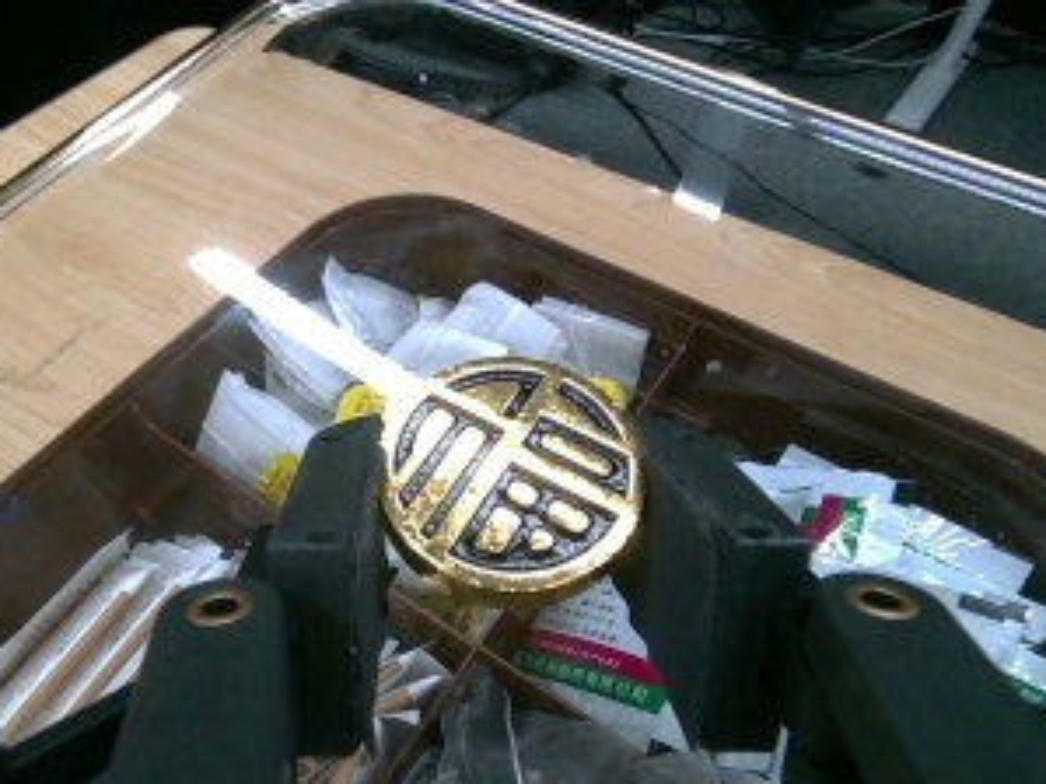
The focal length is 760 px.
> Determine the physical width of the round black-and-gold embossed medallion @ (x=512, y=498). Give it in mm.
30
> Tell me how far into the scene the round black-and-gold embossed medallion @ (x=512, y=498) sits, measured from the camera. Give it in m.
0.091
